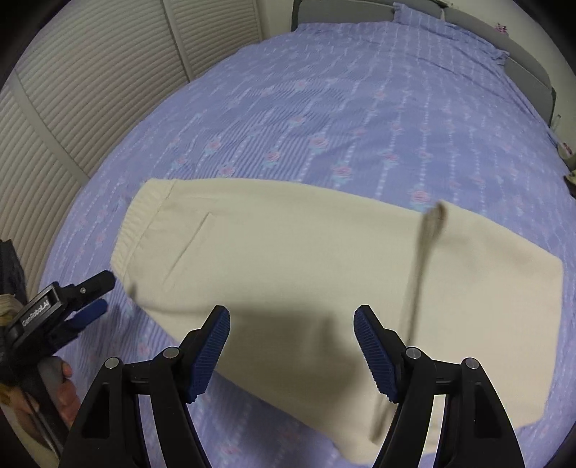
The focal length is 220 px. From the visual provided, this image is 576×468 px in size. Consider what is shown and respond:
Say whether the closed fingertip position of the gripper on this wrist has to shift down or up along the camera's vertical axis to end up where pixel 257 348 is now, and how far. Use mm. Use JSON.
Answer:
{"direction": "down", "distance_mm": 55}

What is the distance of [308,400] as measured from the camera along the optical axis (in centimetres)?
16.0

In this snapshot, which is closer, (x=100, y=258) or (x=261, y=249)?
(x=261, y=249)

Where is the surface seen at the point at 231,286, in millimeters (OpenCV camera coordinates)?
(-59, 38, 213)

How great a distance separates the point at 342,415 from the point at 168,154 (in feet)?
1.457

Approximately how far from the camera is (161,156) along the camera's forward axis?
328 mm

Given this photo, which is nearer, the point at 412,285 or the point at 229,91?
the point at 412,285

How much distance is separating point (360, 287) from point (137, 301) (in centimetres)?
25.2

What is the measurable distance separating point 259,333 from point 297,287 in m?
0.057

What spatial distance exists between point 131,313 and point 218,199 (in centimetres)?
18.9

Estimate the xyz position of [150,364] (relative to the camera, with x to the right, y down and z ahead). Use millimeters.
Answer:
(-51, 43, 61)

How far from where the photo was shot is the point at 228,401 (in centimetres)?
17.6

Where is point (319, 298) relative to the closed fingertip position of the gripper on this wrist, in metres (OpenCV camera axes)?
(0.026, 0.010, 0.071)

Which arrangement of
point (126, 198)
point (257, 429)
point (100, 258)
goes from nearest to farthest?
1. point (257, 429)
2. point (100, 258)
3. point (126, 198)

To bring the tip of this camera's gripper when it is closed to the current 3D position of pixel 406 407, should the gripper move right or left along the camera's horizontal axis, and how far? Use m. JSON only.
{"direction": "right", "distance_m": 0.031}

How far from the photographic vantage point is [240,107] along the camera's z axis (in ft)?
1.172

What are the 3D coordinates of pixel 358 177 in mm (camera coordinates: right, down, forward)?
(85, -87, 258)

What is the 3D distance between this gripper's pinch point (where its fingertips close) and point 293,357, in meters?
0.078

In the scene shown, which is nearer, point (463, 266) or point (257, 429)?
point (257, 429)

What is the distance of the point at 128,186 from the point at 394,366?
44.7cm

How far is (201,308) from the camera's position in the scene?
8.17 inches

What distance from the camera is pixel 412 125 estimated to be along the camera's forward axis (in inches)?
11.72

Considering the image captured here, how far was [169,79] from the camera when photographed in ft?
2.791

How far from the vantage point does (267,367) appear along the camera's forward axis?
178 millimetres

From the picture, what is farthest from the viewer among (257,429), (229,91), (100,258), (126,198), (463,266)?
(229,91)

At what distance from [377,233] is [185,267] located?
0.690ft

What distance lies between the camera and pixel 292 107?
336 mm
